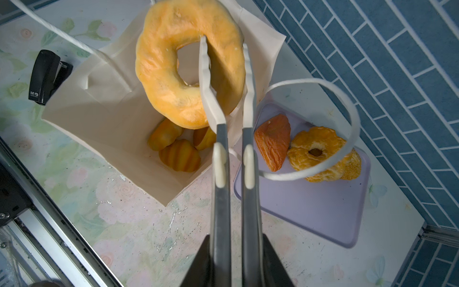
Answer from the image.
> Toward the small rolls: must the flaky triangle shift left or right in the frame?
left
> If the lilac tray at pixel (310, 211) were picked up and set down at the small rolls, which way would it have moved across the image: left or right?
left
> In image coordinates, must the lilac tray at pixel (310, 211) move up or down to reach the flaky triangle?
up
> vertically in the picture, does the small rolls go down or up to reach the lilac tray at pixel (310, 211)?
down
